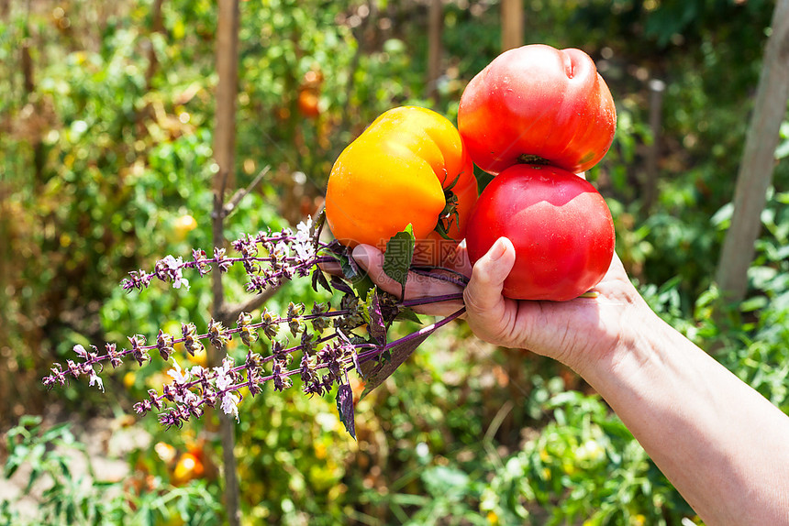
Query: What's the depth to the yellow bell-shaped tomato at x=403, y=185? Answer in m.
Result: 0.498 m.
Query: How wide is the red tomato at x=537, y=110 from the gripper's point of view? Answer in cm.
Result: 9.1 cm.
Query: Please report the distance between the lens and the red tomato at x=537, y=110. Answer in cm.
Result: 51.5 cm.
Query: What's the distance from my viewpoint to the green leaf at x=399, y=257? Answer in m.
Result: 0.487 m.
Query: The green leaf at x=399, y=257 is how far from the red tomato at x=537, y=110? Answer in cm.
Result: 11.9 cm.
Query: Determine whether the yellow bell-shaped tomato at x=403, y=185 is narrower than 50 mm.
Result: No.
